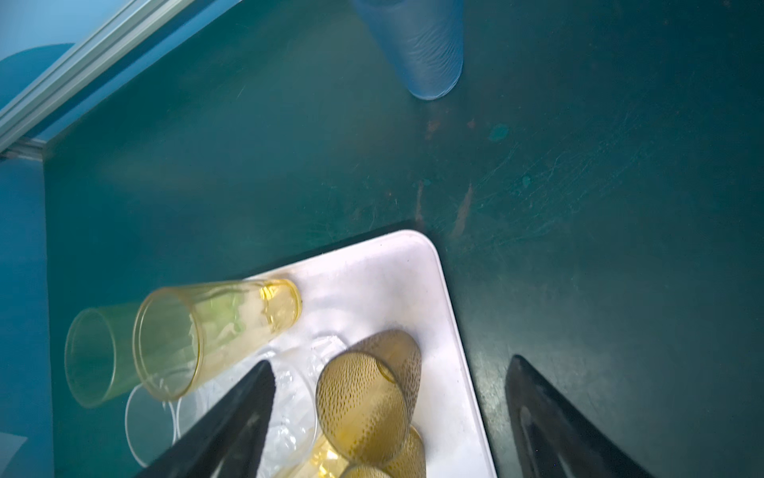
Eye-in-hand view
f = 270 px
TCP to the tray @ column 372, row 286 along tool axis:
18 centimetres.
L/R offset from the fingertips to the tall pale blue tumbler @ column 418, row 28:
Right by 2 centimetres.
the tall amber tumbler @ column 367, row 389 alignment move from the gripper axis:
Left by 2 centimetres, then down by 16 centimetres.
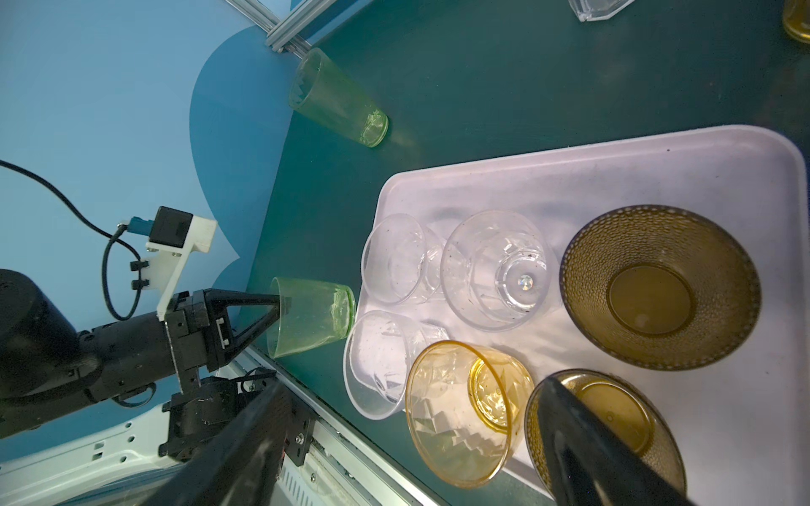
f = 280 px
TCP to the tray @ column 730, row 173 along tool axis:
14 centimetres.
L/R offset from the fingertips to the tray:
Right by 23 centimetres.
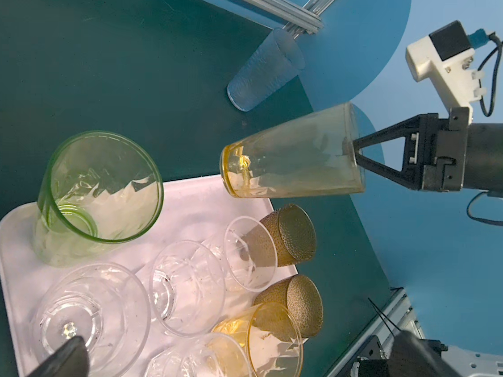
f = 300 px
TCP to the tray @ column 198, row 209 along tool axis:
29 centimetres.
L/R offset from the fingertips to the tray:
Left by 6 centimetres.
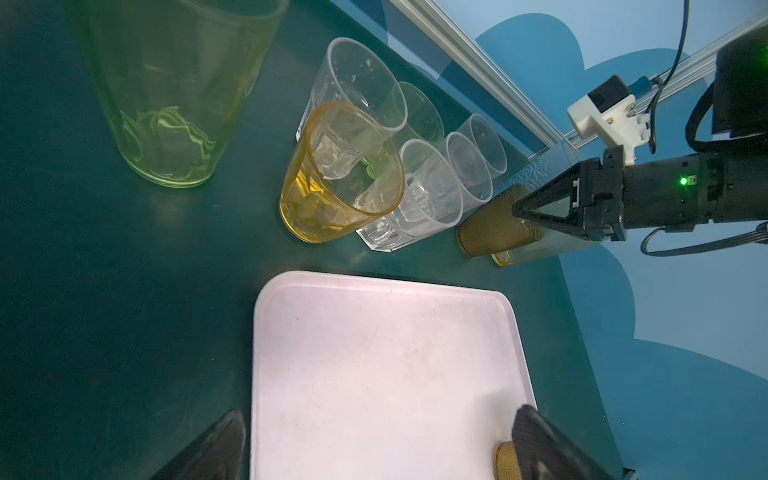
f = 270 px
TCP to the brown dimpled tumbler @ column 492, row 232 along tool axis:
27 centimetres.
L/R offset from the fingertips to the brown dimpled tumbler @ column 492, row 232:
Right by 15 centimetres.
